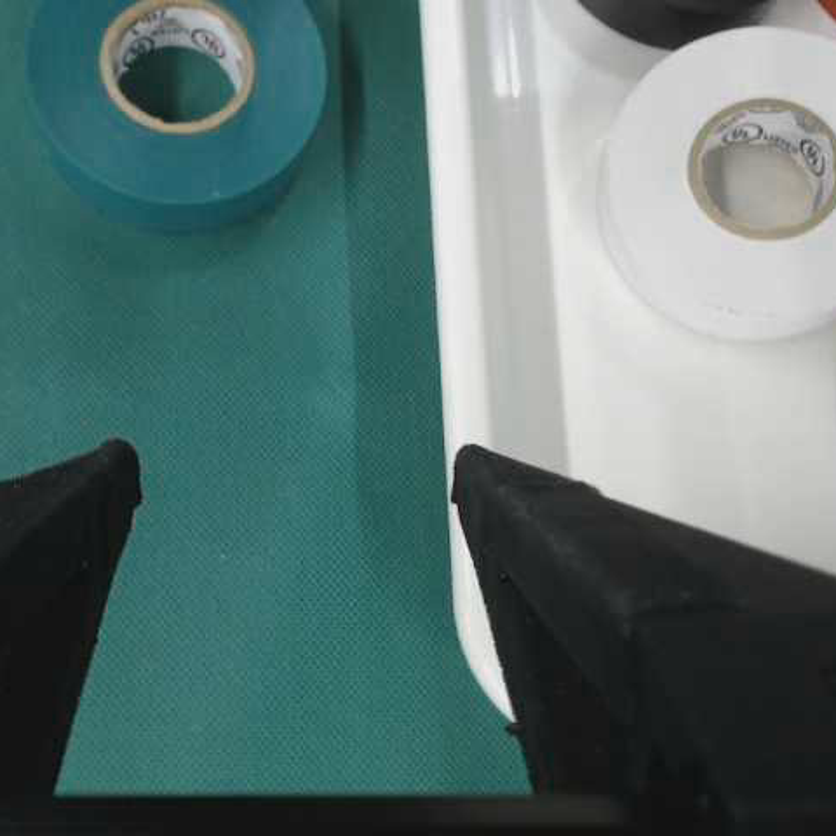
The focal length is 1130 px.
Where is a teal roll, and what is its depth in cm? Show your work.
Position in the image: (70, 87)
Endpoints: (39, 114), (321, 114)
Span in the image = 321 - 39 = 282 px
True span ≈ 6.7 cm
Depth = focal length × true span / span in the image = 1130 × 6.7 / 282 = 26.8 cm
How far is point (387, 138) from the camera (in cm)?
29.5
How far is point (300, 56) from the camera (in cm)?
27.8
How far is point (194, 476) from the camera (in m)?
0.27
